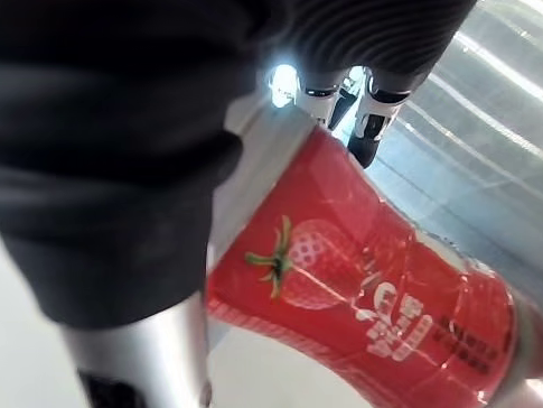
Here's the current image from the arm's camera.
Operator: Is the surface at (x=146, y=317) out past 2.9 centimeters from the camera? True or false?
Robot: True
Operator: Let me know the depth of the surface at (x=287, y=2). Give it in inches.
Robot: 2.2 inches
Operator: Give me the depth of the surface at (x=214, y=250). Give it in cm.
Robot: 10.3 centimeters
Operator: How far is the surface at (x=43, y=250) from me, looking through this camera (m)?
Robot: 0.054 meters
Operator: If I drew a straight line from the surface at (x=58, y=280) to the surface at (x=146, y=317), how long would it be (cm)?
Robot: 1.6 centimeters
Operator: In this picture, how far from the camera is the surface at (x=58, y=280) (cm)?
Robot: 5.7 centimeters
